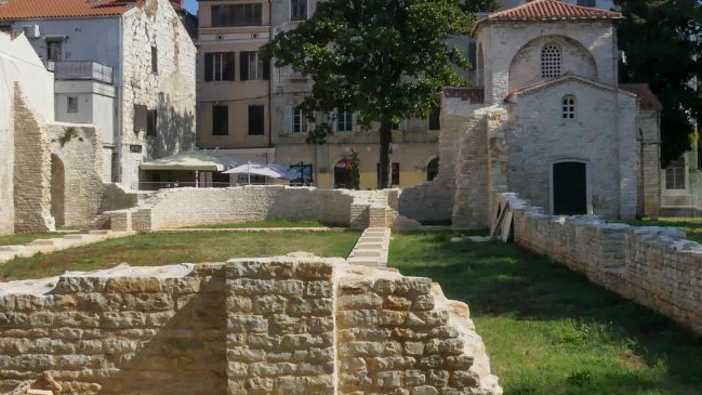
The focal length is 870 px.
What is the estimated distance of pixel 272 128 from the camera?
46.4 meters

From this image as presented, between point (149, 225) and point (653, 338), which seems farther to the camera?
point (149, 225)

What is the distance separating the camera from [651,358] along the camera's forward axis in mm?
8524

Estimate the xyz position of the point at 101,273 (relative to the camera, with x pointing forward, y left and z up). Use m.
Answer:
(5.94, 1.69, -0.51)

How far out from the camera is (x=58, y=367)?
5804mm

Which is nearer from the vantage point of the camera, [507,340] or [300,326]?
[300,326]

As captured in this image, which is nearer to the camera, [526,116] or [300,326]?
[300,326]

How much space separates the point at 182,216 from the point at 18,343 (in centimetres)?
2570

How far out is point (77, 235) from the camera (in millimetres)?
25415

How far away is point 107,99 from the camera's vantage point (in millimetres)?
37333

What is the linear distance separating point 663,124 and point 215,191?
1756 centimetres

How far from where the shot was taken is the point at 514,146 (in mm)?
28493

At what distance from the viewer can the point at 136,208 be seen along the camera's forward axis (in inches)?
1142

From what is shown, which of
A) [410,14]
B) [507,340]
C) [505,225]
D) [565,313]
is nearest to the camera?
[507,340]

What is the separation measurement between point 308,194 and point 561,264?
1639cm

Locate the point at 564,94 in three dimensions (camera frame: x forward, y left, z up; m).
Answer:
(28.24, -6.97, 3.36)

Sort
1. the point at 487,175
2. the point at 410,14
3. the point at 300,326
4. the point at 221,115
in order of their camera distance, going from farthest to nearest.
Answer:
1. the point at 221,115
2. the point at 410,14
3. the point at 487,175
4. the point at 300,326

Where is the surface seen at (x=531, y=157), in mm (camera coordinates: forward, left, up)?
(28493, -5950, 1322)

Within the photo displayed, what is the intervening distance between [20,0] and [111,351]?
39109mm

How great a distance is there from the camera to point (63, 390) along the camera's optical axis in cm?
575

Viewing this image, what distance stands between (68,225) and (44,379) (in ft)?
85.8

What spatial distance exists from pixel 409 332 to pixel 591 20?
89.1 feet

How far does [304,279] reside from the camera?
5.46m
